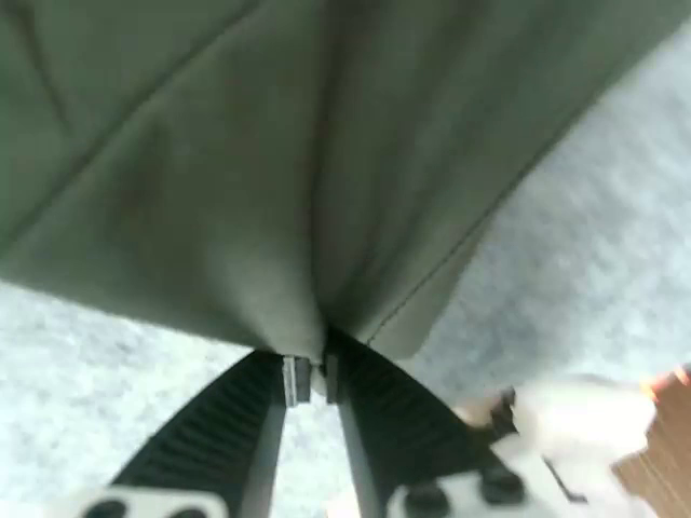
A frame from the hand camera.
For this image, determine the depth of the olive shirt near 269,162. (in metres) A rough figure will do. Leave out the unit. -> 0.09
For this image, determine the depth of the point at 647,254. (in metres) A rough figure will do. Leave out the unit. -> 0.14
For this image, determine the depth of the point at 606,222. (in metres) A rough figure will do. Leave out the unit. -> 0.13
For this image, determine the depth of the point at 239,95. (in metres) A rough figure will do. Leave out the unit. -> 0.09
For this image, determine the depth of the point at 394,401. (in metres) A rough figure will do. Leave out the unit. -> 0.10
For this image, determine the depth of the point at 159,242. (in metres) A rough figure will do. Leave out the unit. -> 0.10
